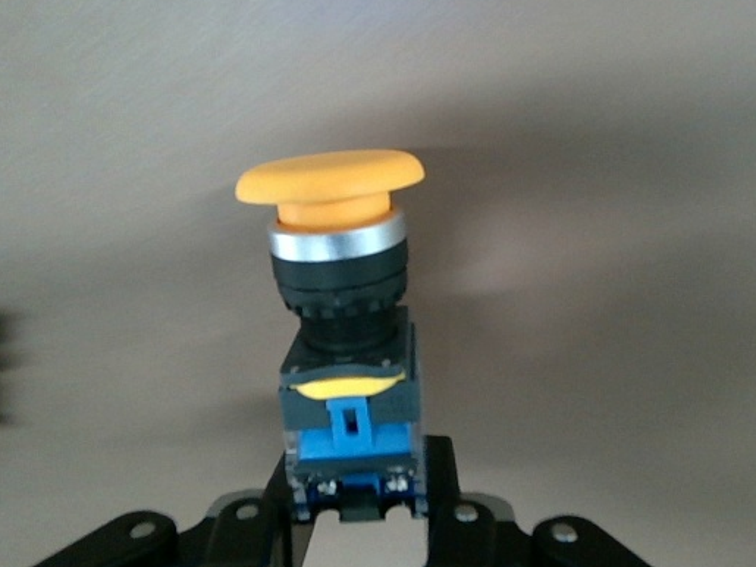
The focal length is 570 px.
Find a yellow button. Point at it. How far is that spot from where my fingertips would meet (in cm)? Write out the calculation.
Where the fingertips would meet: at (374, 469), depth ≈ 16.4 cm
Yellow button: at (331, 190), depth ≈ 10.2 cm
Ahead = object depth - fingertip depth = 10.2 - 16.4 = -6.2 cm
Right of the fingertips ≈ -0.4 cm
Down from the fingertips ≈ -7.3 cm
Total distance = √(ahead² + right² + down²) = √((-6.2)² + (-0.4)² + (-7.3)²) = 9.6 cm
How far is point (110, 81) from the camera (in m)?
0.147
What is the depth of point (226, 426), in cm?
17.7
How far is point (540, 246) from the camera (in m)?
0.159
